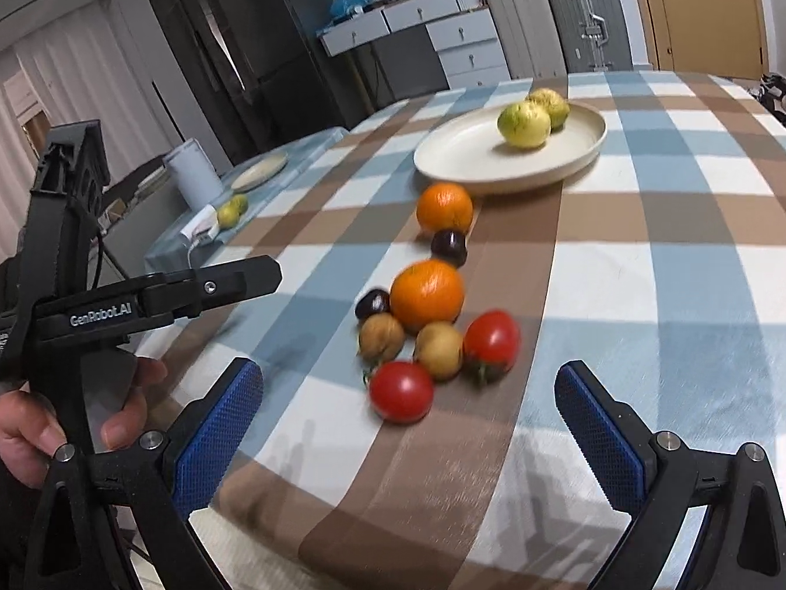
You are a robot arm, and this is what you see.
Query: Which item is bigger in physical size, the red tomato at (x=399, y=387) or the smooth yellow-green fruit at (x=525, y=121)?
Result: smooth yellow-green fruit
Query: With respect to the camera, is the smooth yellow-green fruit at (x=525, y=121) moved farther or closer when it's brought to the plate at (x=266, y=168)?
Result: farther
Query: Within the camera frame, is the red tomato at (x=399, y=387) situated up or down from the smooth yellow-green fruit at (x=525, y=121)?
Result: down
